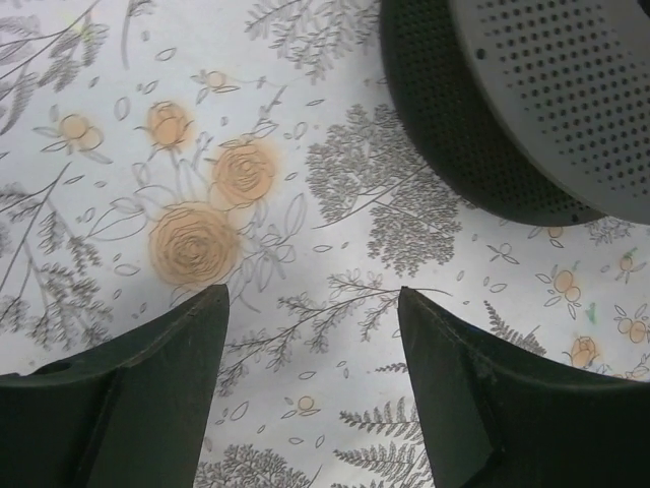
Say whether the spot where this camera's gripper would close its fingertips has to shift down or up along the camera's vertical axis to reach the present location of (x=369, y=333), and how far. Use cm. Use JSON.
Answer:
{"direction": "down", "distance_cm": 2.5}

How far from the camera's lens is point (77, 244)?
0.566ft

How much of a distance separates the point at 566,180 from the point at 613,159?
0.071 ft

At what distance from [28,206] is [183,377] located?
0.399 feet

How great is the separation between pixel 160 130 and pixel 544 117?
0.15 meters

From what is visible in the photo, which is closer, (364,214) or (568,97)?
(568,97)

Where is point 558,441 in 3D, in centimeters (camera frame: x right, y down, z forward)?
(3.4, 2.8, 5.6)

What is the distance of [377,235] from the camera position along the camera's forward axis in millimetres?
198

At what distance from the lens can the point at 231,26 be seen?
0.18 meters

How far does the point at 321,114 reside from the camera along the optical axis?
0.623ft

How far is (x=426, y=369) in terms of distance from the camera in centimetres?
11.7

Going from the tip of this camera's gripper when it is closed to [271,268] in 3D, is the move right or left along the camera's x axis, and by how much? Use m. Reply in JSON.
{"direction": "left", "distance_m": 0.020}

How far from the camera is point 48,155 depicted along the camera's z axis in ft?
0.55

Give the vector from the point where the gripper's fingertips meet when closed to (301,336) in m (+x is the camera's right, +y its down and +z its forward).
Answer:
(-0.006, 0.025, 0.044)

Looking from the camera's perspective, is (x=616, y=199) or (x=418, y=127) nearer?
(x=616, y=199)

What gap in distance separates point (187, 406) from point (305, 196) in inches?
4.40

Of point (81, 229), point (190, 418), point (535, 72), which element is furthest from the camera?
point (81, 229)

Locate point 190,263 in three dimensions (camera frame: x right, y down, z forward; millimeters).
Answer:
(-58, 7, 182)

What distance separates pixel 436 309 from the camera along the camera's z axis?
0.386 ft

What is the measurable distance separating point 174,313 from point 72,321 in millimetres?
93

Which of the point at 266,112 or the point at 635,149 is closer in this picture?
the point at 635,149

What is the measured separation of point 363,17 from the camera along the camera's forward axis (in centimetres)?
19.1

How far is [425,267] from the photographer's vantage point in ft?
0.67

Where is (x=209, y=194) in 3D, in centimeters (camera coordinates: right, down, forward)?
(-4.9, -2.4, 18.2)

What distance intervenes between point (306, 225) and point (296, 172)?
0.083ft

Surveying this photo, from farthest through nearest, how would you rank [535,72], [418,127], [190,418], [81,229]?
[418,127] → [81,229] → [535,72] → [190,418]

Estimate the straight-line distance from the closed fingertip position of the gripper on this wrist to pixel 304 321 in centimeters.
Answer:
4.8
